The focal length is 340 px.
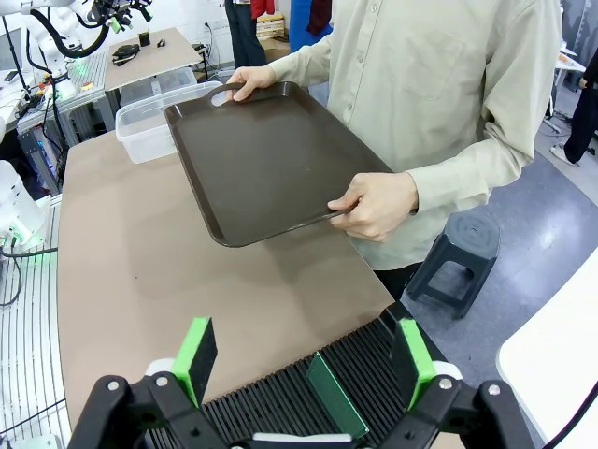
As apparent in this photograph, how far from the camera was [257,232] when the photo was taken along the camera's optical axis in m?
0.441

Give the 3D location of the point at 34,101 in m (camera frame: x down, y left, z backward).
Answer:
(-0.799, 1.591, -1.429)

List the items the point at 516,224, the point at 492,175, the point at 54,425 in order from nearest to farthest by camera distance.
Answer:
the point at 492,175 < the point at 54,425 < the point at 516,224

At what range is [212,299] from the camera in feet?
1.841

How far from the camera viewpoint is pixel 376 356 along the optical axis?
1.572 ft

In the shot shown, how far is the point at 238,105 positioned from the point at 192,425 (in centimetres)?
68.1

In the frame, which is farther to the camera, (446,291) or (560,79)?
(560,79)

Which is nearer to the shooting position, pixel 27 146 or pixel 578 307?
pixel 578 307

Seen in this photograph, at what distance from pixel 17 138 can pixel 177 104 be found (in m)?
2.283

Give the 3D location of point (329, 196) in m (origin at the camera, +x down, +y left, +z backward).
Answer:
(-0.057, -0.046, -0.499)

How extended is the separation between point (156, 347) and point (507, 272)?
5.933 feet

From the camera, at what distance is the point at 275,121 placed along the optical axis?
63.4 cm

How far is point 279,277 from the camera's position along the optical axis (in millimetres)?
595

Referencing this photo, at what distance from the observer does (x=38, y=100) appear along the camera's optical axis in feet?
4.706

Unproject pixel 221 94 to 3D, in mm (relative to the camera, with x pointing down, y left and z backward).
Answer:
(-299, 164, -655)

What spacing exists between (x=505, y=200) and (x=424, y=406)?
7.892 ft

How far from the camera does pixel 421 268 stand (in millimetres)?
1446

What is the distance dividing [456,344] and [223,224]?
1341mm

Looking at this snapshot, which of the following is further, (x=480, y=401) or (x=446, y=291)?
(x=446, y=291)

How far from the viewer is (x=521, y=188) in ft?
6.930

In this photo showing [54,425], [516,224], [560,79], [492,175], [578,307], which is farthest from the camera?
[560,79]

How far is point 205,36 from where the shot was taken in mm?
3006

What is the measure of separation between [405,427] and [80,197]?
0.897 meters
